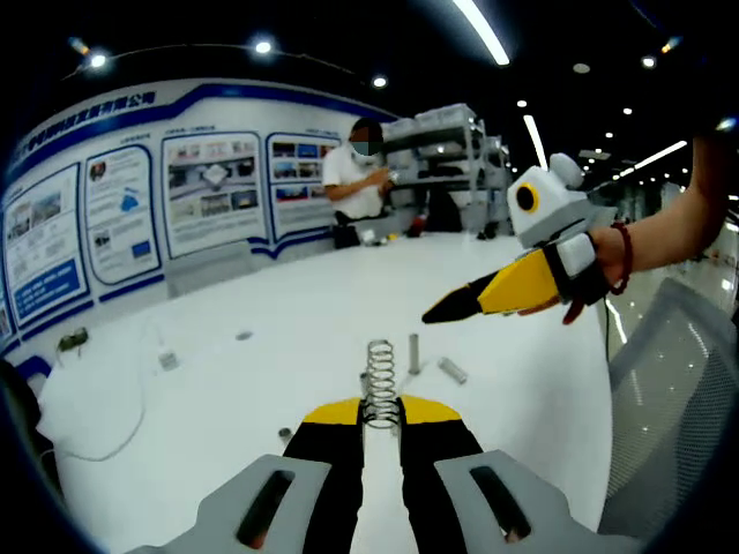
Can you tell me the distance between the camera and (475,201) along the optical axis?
205.4 cm

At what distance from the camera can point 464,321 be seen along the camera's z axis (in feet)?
1.419

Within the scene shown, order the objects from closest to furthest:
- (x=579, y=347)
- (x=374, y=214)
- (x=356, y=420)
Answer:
(x=356, y=420)
(x=579, y=347)
(x=374, y=214)

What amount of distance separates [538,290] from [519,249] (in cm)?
111.6

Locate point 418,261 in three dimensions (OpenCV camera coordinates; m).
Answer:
(0.169, -0.083, 0.931)

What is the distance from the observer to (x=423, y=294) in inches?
23.18

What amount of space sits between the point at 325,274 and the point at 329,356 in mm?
532

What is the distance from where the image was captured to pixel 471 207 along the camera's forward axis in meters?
2.091

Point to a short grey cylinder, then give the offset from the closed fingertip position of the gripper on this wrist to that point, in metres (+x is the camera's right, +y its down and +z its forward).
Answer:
[450, 369], offset (0.096, 0.055, 0.180)

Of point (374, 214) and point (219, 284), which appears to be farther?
point (374, 214)

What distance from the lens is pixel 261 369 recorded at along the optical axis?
13.10 inches

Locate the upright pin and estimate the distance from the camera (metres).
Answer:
(415, 352), 0.299 metres

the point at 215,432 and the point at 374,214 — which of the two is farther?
the point at 374,214

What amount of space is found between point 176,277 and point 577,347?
50.19 inches

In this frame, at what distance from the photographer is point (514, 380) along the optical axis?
0.261 metres

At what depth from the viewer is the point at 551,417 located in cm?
18.6

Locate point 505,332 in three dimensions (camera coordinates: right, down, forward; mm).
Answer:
(224, 86, 372)

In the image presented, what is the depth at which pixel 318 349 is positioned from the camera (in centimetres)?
38.8

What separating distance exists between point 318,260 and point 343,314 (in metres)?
0.684
